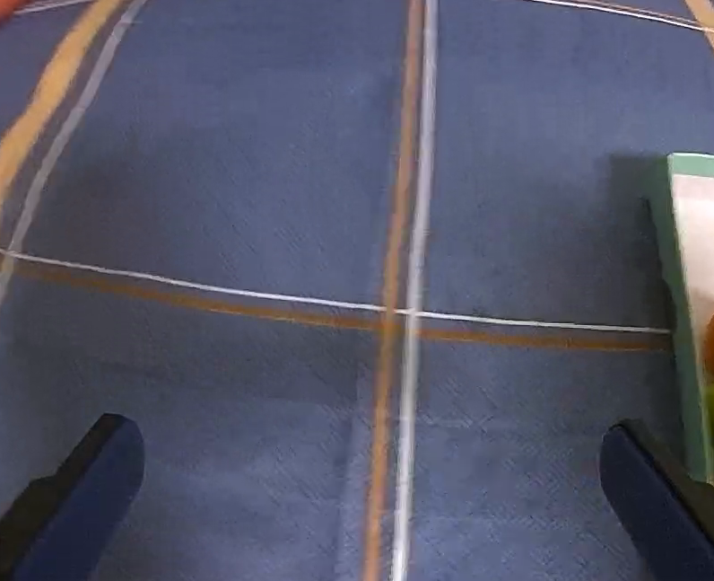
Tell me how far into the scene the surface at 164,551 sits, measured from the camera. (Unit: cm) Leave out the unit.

18

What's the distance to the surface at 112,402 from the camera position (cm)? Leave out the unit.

21

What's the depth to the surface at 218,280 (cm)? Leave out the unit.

23

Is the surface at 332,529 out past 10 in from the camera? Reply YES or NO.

NO

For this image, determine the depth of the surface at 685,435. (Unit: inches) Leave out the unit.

7

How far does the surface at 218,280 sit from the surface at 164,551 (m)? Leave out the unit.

0.11

